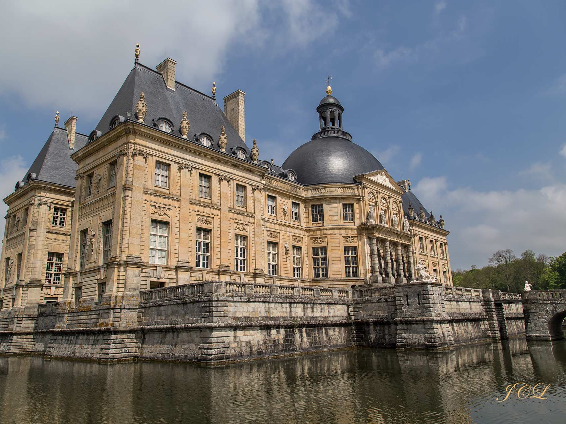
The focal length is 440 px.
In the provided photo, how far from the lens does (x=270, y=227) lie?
34757 millimetres

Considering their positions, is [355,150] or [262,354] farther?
[355,150]

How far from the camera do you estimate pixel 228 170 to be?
1222 inches

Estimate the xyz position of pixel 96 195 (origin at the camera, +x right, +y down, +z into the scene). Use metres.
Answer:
(-11.81, -1.04, 28.05)

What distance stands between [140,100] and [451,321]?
23.1m

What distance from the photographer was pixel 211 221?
96.1 ft

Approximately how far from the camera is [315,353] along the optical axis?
23318 millimetres

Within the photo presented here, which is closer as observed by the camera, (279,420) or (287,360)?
(279,420)

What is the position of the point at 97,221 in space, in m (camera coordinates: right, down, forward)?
(-11.42, 0.58, 27.23)

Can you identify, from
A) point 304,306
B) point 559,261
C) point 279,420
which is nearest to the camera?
point 279,420

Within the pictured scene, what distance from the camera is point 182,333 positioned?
66.8ft

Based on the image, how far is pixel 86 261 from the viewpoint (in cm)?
2722

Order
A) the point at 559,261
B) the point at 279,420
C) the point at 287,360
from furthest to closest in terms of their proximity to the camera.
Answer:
the point at 559,261
the point at 287,360
the point at 279,420

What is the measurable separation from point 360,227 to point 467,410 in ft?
90.4

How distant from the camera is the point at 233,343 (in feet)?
63.9

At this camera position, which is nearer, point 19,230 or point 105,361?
point 105,361

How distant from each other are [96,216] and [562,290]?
1272 inches

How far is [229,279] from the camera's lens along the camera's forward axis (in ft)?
94.8

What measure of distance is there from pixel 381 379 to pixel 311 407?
15.4 feet

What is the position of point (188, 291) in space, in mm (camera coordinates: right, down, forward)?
(-4499, 3751, 20936)

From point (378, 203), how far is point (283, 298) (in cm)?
2010

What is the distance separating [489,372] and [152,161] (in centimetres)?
2087

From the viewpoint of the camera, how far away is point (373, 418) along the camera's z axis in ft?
31.2
